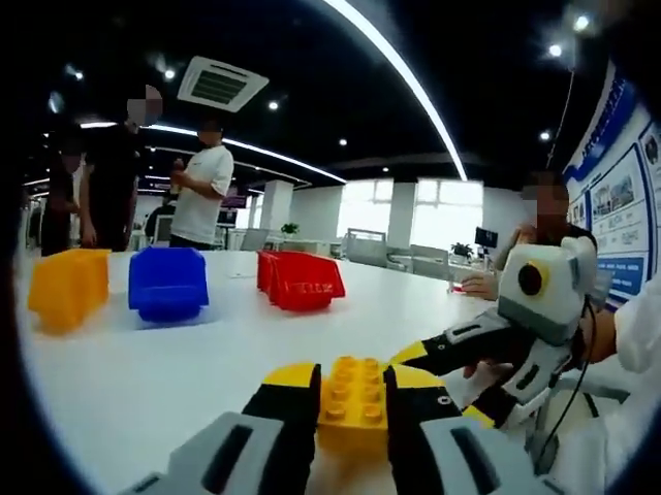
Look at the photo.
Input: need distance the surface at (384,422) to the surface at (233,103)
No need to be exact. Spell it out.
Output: three hundred five centimetres
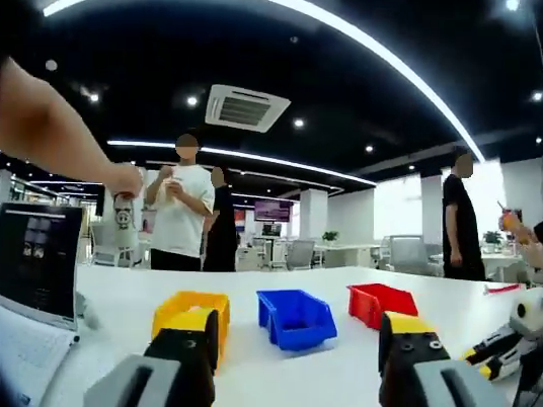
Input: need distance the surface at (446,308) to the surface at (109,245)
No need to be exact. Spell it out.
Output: two hundred ninety-nine centimetres
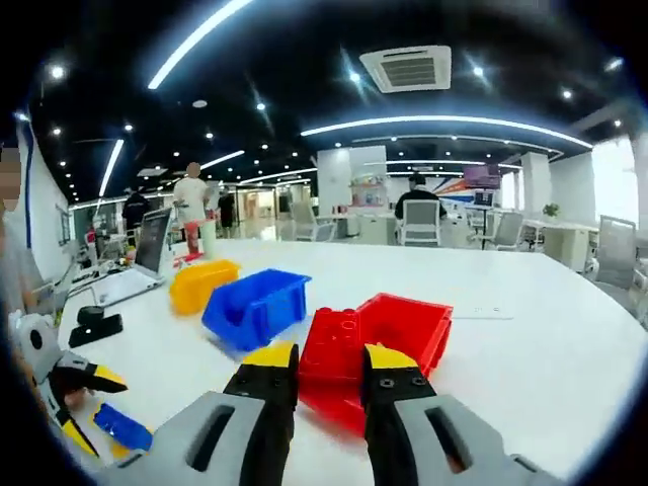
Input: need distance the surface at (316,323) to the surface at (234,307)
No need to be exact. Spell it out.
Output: twenty-nine centimetres
